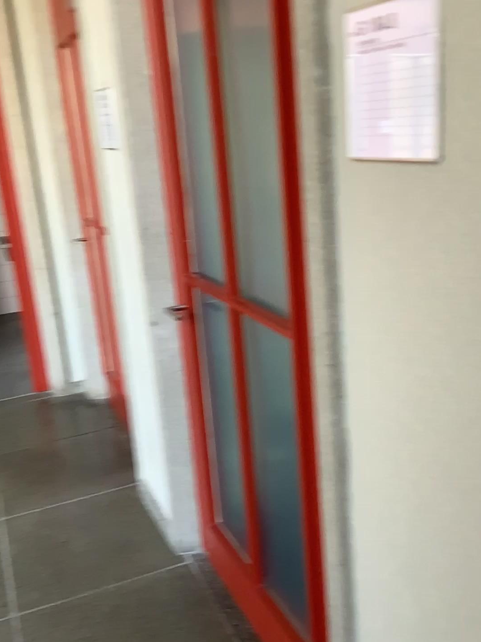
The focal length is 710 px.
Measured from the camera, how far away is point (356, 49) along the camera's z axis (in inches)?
41.6

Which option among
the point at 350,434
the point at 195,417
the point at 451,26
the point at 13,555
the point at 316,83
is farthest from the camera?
the point at 13,555

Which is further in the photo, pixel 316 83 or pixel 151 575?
pixel 151 575

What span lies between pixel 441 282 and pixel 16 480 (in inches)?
113

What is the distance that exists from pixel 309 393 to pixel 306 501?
30cm

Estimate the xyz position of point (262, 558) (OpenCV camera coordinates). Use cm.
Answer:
(7, 72, 216)

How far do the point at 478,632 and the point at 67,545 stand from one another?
6.89 feet

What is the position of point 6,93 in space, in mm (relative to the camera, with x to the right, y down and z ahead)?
(-1317, -1281, 4023)

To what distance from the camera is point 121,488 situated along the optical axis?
3.24 metres

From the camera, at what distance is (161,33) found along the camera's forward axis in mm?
2100

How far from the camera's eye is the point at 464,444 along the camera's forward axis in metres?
0.98

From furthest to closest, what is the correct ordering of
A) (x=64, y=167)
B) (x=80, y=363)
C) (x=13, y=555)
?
(x=80, y=363), (x=64, y=167), (x=13, y=555)

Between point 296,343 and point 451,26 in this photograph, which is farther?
point 296,343

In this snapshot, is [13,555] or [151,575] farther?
[13,555]

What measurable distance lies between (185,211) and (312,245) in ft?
3.49

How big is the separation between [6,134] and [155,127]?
221 centimetres

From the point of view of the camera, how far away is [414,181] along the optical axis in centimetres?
99

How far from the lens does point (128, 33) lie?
2.38 meters

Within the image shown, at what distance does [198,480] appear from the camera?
8.38ft

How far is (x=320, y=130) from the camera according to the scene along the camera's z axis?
3.79 ft

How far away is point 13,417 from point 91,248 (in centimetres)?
107

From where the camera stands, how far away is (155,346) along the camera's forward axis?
8.48 ft

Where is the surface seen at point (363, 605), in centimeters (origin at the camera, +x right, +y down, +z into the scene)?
(24, 56, 140)
